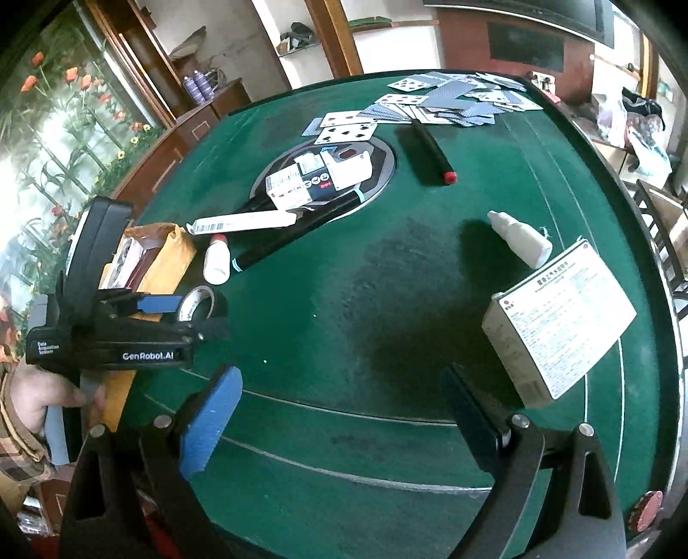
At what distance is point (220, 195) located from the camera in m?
0.357

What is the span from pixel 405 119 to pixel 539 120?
23.1 cm

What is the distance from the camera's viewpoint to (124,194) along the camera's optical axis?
0.833 metres

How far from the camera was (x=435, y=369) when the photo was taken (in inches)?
6.56

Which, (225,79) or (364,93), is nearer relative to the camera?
(364,93)

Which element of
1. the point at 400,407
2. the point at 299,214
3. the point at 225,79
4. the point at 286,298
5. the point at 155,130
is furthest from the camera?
the point at 225,79

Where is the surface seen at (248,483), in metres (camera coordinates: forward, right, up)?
(0.156, -0.072, -0.150)

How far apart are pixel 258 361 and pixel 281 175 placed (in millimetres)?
192

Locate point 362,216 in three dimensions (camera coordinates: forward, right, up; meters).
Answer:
(0.252, 0.021, 0.073)

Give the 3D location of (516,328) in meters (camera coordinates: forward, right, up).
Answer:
(0.122, 0.097, -0.021)

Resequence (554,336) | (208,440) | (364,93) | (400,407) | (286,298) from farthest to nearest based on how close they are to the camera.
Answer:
(364,93) → (286,298) → (400,407) → (554,336) → (208,440)

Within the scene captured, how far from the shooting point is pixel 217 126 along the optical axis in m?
0.586

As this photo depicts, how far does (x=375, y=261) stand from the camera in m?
0.221

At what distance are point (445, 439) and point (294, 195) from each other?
10.24 inches

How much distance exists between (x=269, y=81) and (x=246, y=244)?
5.387 ft

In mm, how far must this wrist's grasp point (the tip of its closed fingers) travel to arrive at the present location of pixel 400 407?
64

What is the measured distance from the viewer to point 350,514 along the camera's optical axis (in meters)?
0.131

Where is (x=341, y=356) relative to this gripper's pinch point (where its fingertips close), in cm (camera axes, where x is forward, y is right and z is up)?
(6.0, -0.1, -1.2)

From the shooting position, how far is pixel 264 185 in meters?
0.326

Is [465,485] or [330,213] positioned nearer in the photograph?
[465,485]

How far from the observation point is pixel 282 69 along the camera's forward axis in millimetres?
1070

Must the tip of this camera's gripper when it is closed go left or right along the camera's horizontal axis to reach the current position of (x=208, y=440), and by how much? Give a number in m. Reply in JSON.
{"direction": "left", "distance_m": 0.049}

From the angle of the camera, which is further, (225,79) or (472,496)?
(225,79)

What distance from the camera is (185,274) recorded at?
28.9 centimetres

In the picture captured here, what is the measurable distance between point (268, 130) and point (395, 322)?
0.457m

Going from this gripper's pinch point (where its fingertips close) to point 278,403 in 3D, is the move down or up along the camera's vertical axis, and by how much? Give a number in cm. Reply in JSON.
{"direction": "down", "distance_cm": 4.9}

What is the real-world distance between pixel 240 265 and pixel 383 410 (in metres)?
0.188
